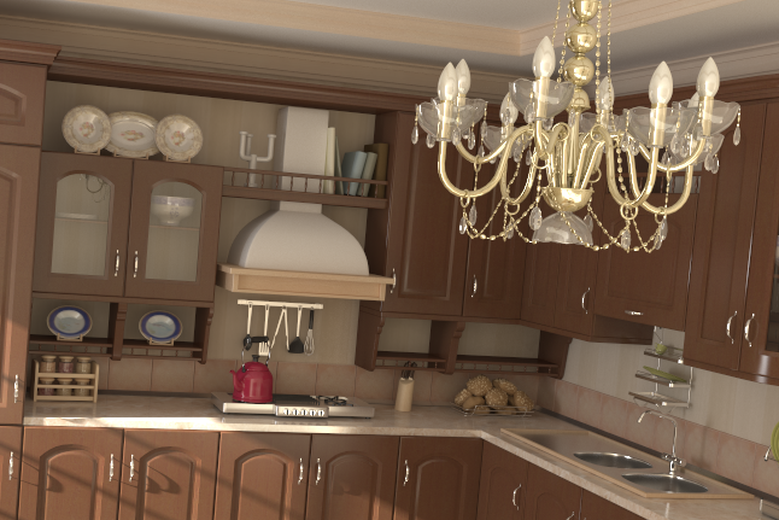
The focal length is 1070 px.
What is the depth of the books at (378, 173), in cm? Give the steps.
Edge pixels: (377, 142), (377, 197)
Actual span ≈ 26.2 cm
Span in pixels = 197 - 142 = 55 px
Distance = focal length * actual span / span in pixels = 1070 * 26.2 / 55 = 509.7 cm
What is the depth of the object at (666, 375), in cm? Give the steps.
Edge pixels: (642, 368), (685, 382)
Actual span ≈ 18.6 cm
Span in pixels = sqrt((685 - 642)^2 + (382 - 368)^2) = 45 px
Distance = focal length * actual span / span in pixels = 1070 * 18.6 / 45 = 442.3 cm
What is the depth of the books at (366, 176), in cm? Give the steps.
Edge pixels: (372, 151), (362, 196)
Actual span ≈ 21.8 cm
Span in pixels = sqrt((372 - 362)^2 + (196 - 151)^2) = 46 px
Distance = focal length * actual span / span in pixels = 1070 * 21.8 / 46 = 507.1 cm
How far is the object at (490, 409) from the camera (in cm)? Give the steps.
Edge pixels: (456, 409), (532, 411)
Actual span ≈ 37.1 cm
Span in pixels = sqrt((532 - 456)^2 + (411 - 409)^2) = 76 px
Distance = focal length * actual span / span in pixels = 1070 * 37.1 / 76 = 522.3 cm
